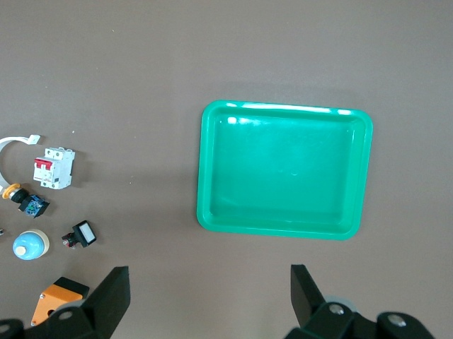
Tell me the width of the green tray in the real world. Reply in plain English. roughly 13.1 inches
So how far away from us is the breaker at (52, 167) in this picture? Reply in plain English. That's 20.2 inches.
